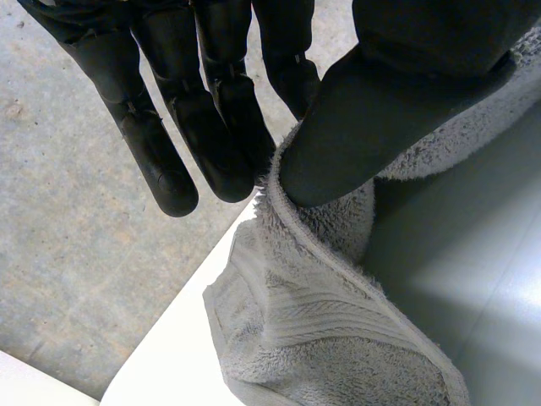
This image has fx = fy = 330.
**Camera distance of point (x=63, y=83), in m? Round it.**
0.56 m.

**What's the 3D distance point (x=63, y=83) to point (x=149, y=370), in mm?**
494 mm.

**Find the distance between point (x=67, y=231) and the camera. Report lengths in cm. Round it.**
57 cm.

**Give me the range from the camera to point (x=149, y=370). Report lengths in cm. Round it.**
49 cm.

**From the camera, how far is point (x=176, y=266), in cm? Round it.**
64 cm.

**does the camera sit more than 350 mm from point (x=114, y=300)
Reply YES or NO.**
YES.

